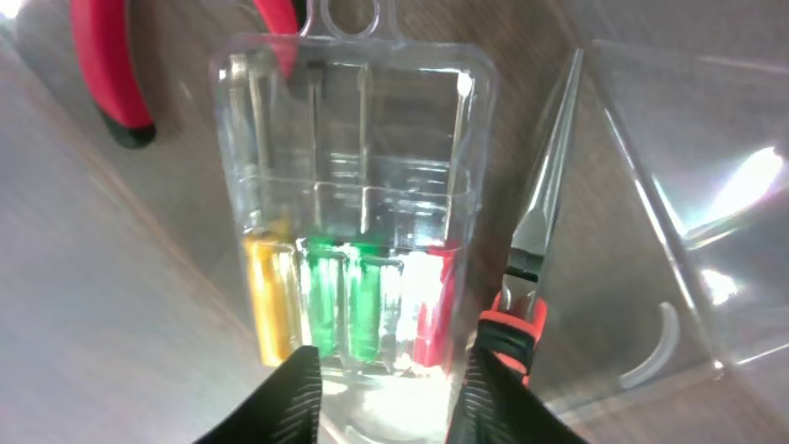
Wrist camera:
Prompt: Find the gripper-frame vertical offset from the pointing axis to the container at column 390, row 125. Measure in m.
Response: up by 0.048

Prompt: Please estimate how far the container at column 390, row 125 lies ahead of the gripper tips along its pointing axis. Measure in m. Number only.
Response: 0.047

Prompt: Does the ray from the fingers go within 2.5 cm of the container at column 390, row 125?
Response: nope

